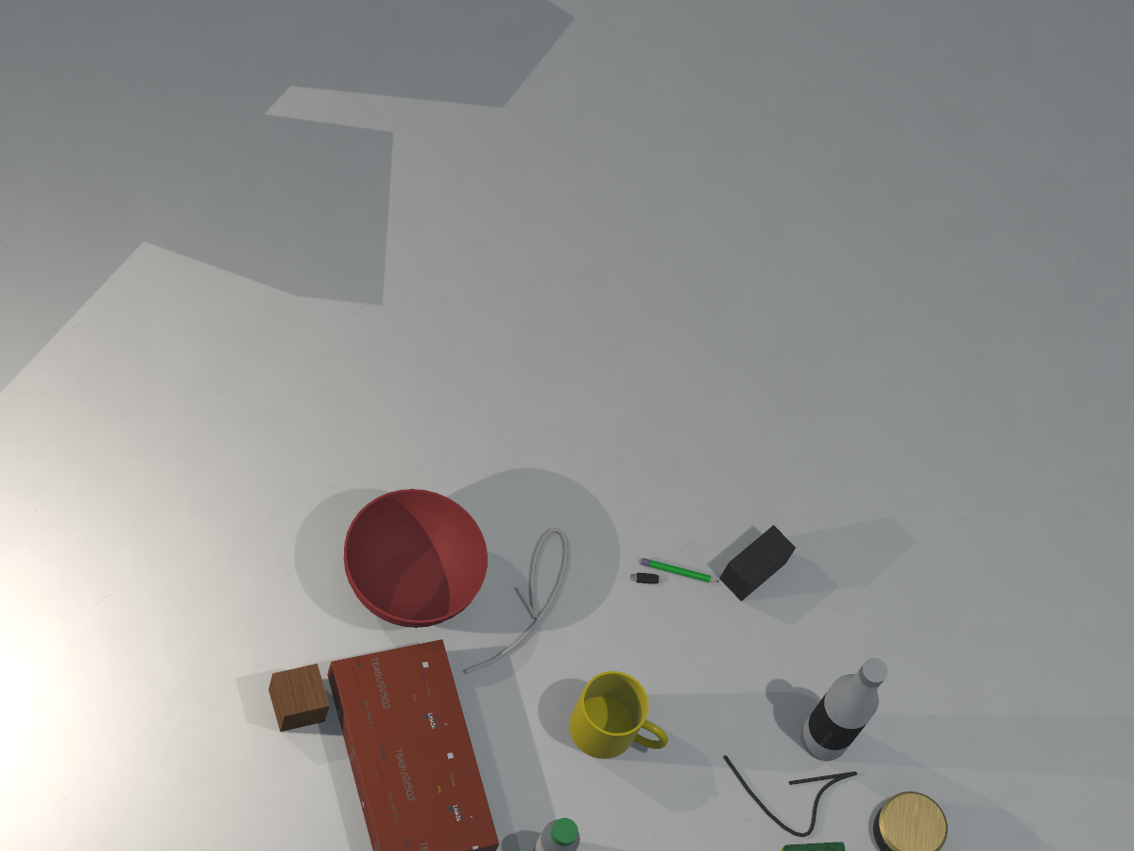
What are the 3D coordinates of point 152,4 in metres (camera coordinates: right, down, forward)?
(-0.542, -0.551, 3.927)

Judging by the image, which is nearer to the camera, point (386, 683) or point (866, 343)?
point (386, 683)

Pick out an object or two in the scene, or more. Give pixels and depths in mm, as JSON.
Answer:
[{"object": "plug", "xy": [645, 578], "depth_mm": 3693}]

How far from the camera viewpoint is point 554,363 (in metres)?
3.80

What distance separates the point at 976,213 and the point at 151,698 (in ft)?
4.25

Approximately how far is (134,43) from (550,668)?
3.263 ft

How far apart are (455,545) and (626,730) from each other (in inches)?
12.01

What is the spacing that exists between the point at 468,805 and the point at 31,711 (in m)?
0.52

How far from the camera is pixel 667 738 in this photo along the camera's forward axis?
3550 millimetres

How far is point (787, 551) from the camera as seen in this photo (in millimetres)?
3691

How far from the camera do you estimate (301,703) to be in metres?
3.49

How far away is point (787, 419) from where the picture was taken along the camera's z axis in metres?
3.83

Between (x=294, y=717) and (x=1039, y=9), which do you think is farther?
(x=1039, y=9)

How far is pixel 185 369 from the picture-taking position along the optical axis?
3.71m

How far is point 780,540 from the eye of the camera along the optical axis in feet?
12.12

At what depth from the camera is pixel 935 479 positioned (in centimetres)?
383.0

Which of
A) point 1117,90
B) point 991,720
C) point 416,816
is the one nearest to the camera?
point 416,816

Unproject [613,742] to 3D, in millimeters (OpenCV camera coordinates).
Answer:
(55, 373, 3535)
